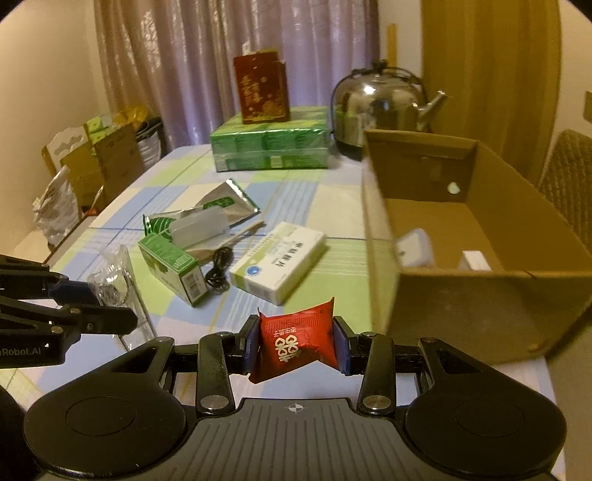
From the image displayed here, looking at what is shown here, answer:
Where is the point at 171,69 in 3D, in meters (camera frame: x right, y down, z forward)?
(-0.747, -1.133, 1.285)

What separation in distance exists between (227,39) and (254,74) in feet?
3.450

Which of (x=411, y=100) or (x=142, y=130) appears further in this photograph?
(x=142, y=130)

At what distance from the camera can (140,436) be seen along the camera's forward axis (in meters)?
0.039

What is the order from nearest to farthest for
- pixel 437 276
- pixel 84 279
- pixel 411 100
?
pixel 437 276 → pixel 84 279 → pixel 411 100

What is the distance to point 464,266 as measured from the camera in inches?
11.57

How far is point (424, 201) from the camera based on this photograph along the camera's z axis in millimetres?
456

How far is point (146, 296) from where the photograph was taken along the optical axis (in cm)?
33.3

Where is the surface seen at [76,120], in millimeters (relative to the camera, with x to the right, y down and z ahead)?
(-1504, -938, 1299)

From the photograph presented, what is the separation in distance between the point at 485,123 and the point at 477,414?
0.867 metres

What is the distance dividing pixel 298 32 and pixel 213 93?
594mm

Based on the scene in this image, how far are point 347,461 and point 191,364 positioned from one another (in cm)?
6.4

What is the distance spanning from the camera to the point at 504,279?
145mm

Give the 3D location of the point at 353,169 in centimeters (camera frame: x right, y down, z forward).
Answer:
(12.9, -19.0, 57.7)

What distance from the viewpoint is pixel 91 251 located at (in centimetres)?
42.6

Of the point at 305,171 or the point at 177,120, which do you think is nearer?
the point at 305,171

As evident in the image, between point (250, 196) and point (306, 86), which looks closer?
point (250, 196)

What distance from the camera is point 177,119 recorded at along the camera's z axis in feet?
4.857

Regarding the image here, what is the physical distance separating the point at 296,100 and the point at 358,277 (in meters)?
1.414

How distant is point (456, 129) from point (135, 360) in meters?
0.855

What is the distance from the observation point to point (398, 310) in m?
0.176

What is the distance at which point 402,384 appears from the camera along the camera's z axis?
0.713 feet

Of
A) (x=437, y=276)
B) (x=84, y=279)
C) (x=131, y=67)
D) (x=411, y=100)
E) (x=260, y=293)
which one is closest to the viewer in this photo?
(x=437, y=276)
